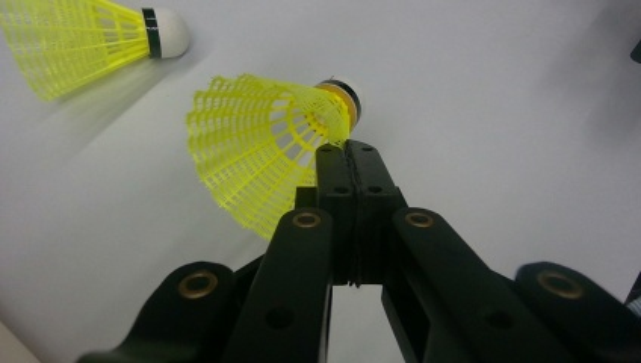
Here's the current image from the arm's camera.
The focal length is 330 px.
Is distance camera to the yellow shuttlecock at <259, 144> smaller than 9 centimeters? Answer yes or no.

No

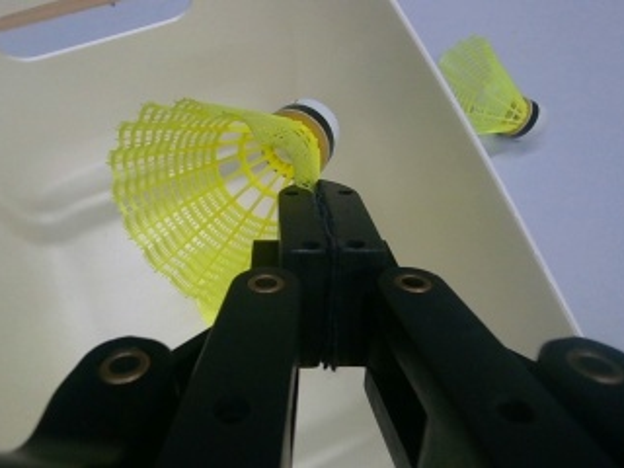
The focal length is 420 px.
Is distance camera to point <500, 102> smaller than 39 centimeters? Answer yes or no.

Yes

